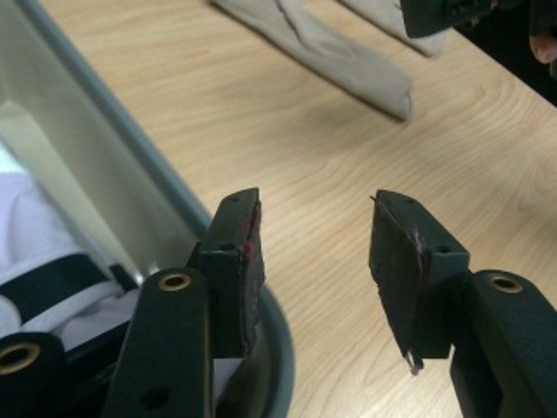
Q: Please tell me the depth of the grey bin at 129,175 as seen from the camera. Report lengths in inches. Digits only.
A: 6.4
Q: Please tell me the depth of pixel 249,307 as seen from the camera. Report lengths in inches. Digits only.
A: 3.2
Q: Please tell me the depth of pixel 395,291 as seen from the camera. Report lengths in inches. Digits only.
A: 3.5
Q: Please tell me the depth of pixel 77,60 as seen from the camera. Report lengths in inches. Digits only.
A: 6.5
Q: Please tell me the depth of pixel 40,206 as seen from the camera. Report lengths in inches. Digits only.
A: 5.7
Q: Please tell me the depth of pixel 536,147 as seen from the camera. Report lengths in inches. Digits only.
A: 16.2
